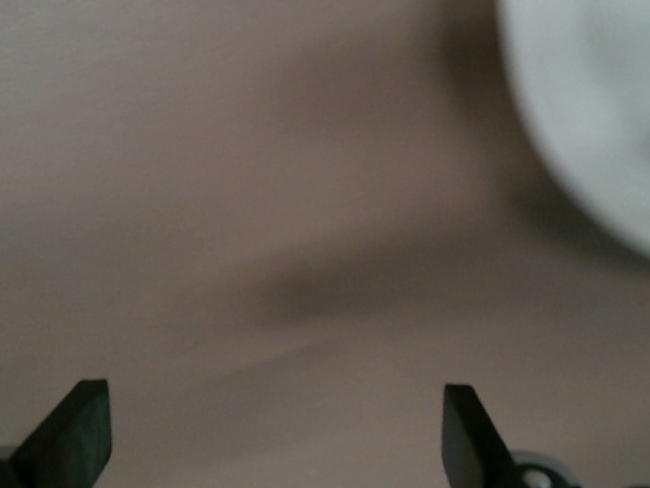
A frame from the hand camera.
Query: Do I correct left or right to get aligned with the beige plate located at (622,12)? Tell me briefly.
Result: The answer is right.
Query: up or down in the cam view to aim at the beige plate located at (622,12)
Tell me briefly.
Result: Camera frame says up.
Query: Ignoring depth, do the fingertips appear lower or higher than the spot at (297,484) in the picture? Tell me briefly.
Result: In the picture, the fingertips appear higher than the spot at (297,484).
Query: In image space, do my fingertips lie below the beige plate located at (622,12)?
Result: Yes.
